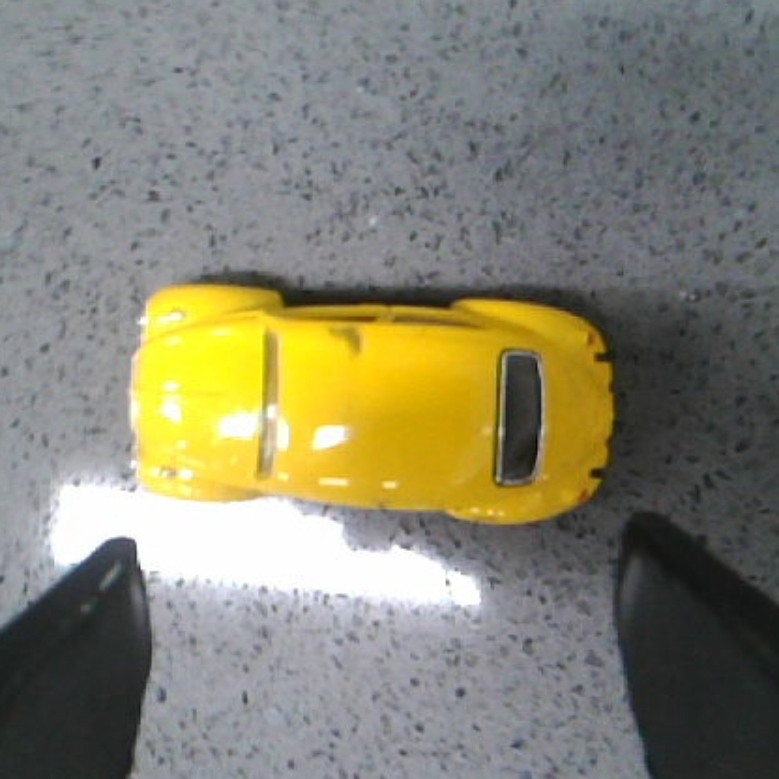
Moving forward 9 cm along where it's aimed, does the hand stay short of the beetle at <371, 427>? nope
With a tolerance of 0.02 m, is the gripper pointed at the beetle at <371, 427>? yep
